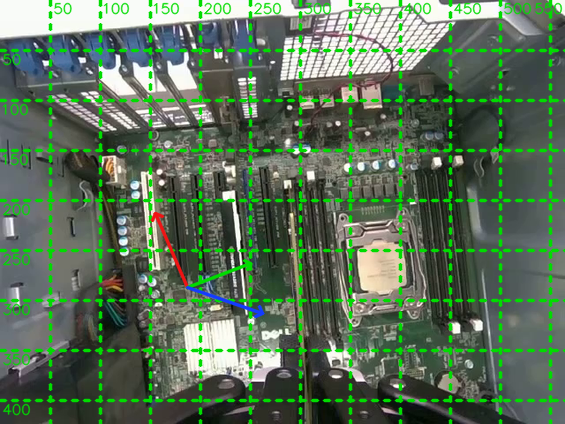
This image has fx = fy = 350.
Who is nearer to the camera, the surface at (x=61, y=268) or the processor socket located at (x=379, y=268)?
The surface at (x=61, y=268) is closer to the camera.
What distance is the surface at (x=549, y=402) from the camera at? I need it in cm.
About 25.8 centimeters from the camera.
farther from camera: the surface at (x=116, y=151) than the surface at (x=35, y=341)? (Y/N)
Y
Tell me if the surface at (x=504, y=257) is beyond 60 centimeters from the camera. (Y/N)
N
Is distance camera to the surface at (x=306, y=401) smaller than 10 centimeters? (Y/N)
N
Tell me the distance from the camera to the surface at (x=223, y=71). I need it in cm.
Somewhere near 21.1 centimeters.
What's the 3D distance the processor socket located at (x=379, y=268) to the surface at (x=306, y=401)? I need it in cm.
I get 19.9 centimeters.
